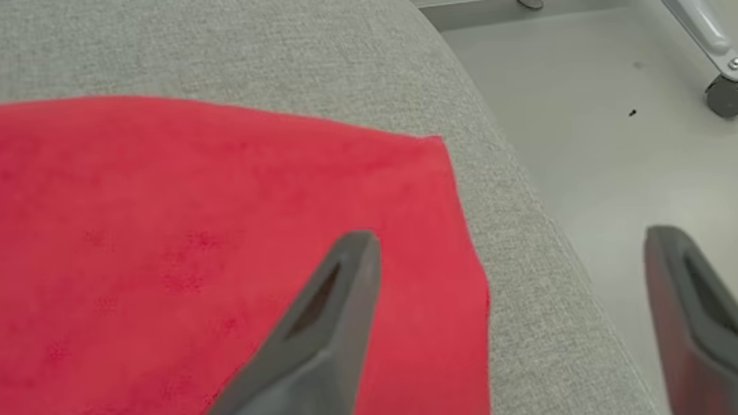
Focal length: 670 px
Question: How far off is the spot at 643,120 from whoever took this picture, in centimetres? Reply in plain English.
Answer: The z-distance from the camera to the spot at 643,120 is 73.5 centimetres.

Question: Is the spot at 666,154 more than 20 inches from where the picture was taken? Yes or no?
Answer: yes

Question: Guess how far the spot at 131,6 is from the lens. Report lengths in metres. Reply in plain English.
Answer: From where the picture was taken, the spot at 131,6 is about 0.273 metres away.

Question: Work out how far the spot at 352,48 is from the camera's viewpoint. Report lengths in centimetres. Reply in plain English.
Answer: The depth of the spot at 352,48 is 28.6 centimetres.

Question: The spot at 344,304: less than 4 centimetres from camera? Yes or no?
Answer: no

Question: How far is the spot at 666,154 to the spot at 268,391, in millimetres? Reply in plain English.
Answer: A string stretched from the spot at 666,154 to the spot at 268,391 would measure 714 millimetres.

